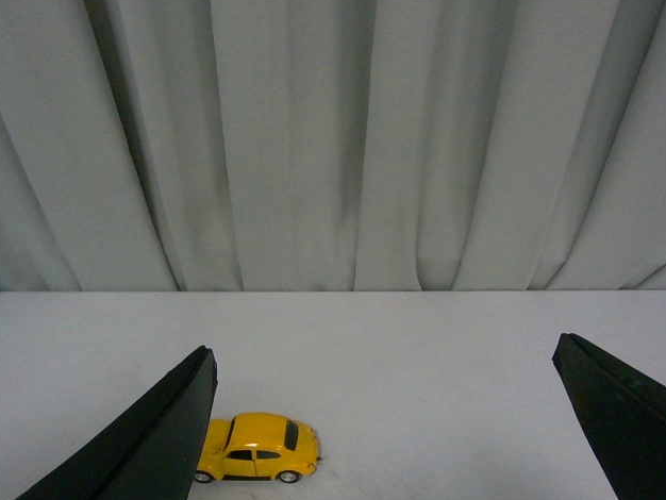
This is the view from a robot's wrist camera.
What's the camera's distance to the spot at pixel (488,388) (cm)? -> 41.4 centimetres.
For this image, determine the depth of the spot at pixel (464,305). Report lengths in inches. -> 20.9 inches, roughly.
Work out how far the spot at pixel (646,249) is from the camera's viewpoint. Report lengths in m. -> It's 0.498 metres away.
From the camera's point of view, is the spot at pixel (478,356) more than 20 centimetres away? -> yes
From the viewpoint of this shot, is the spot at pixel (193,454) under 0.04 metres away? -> no
